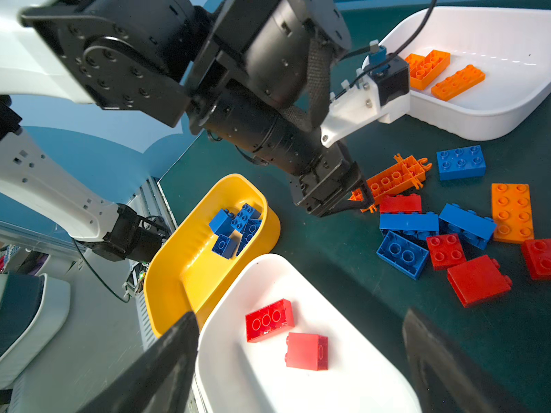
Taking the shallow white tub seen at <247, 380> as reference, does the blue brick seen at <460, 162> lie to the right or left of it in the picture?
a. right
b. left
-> a. right
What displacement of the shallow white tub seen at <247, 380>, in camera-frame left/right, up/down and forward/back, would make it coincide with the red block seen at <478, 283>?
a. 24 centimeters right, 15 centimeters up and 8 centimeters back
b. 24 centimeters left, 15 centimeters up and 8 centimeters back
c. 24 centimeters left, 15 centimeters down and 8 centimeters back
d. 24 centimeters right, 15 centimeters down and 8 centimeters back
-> a. 24 centimeters right, 15 centimeters up and 8 centimeters back
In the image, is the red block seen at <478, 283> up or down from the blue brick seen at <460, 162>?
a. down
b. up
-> a. down
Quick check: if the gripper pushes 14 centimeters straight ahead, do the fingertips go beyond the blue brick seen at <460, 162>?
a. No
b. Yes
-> a. No
